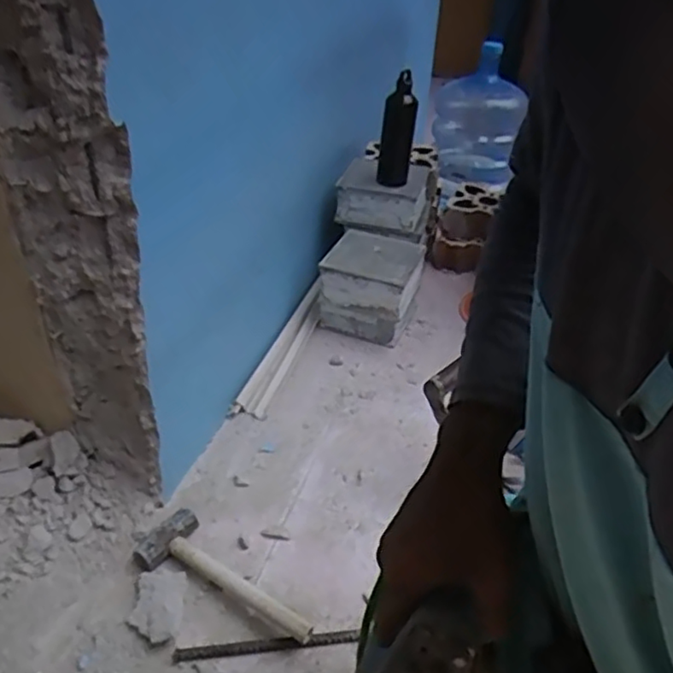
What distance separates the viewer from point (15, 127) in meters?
0.732

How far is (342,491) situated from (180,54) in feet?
2.501

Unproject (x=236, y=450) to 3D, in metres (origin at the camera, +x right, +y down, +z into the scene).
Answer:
(-0.187, 0.212, 1.174)

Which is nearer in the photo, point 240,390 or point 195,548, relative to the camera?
point 195,548

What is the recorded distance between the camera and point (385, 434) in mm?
1228

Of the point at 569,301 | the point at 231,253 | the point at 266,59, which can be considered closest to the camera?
the point at 569,301

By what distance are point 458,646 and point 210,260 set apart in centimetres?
88.0

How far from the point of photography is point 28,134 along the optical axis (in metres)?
0.735

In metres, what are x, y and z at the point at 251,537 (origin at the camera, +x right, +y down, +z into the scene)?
(-0.137, 0.324, 1.017)

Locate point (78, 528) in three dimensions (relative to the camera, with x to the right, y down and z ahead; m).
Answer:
(-0.414, 0.307, 1.010)

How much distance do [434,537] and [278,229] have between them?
1.152m

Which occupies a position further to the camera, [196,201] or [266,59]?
[266,59]

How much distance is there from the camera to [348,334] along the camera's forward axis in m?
1.492

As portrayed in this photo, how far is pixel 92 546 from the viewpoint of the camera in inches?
39.03

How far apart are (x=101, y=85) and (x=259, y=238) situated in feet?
2.266

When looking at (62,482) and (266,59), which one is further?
(266,59)

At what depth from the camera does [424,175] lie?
5.194 feet

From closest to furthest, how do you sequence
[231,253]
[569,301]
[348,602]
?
[569,301] → [348,602] → [231,253]

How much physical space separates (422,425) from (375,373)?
0.184m

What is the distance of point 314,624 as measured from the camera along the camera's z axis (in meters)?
0.897

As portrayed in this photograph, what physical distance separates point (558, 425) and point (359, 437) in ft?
3.084

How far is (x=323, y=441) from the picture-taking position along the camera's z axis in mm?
1206

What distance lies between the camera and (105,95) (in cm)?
68.4
